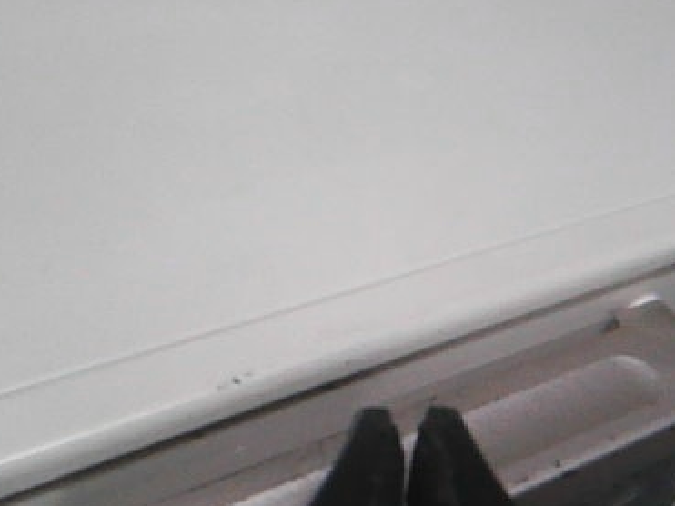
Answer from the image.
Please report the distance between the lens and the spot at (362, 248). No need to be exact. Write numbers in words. One hundred sixty-two millimetres
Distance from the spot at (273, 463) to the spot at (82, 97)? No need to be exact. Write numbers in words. Ninety-three millimetres
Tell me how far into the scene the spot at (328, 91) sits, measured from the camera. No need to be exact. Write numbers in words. Two hundred three millimetres
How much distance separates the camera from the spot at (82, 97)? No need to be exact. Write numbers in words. One hundred ninety-five millimetres
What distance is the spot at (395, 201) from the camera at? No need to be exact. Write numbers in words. One hundred seventy-three millimetres
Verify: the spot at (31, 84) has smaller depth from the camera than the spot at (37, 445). No
